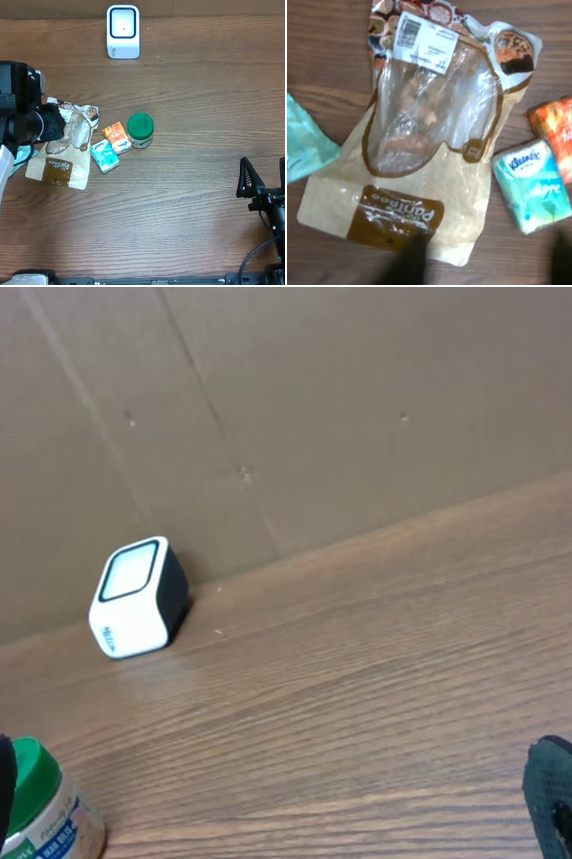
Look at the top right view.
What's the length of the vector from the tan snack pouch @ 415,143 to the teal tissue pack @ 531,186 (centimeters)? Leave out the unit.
10.9
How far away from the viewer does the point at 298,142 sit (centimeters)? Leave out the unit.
26.7
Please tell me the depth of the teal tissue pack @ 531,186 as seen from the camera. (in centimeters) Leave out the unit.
27.0
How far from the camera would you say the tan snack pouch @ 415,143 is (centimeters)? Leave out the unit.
26.7
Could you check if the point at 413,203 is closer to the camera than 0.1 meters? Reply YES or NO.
NO
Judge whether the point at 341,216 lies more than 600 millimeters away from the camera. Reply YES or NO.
NO
